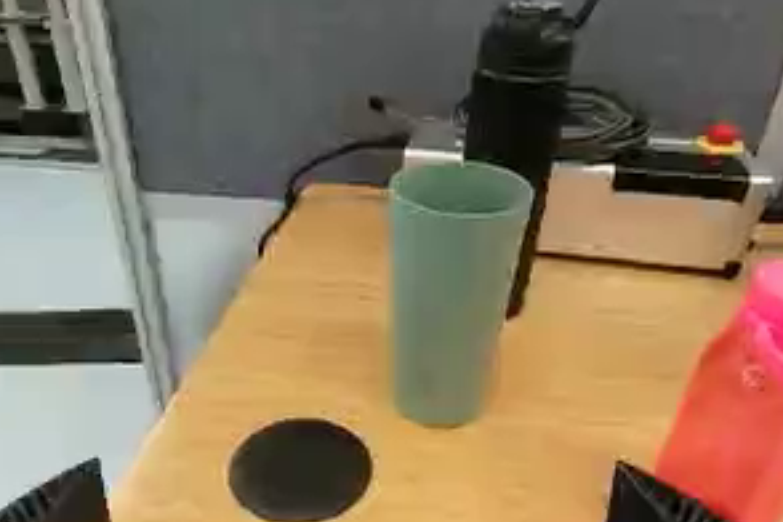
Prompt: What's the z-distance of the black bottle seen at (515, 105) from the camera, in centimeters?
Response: 46.9 cm from the camera.

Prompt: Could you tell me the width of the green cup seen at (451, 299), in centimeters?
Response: About 7.2 cm across.

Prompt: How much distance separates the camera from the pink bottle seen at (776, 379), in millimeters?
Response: Somewhere near 281 mm.

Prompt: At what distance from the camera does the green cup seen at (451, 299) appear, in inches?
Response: Roughly 15.4 in from the viewpoint.

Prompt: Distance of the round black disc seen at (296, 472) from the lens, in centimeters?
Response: 41.4 cm.

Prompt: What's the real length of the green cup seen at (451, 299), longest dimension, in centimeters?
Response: That's around 18.0 cm.

